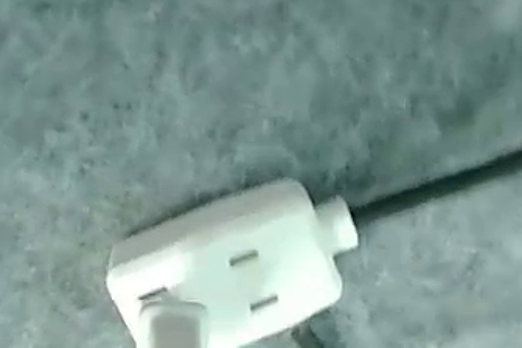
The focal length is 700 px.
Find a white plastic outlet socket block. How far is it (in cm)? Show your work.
Pixel: (247, 257)
Edge pixels: (122, 316), (353, 224)
Apparent span = sqrt((353 - 122)**2 + (316 - 224)**2) = 249 px
Real span ~ 5.6 cm
Distance = focal length * real span / apparent span = 700 * 5.6 / 249 = 15.7 cm
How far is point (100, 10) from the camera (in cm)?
14.6
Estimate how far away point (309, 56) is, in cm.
15.3
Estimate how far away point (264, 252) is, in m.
0.152
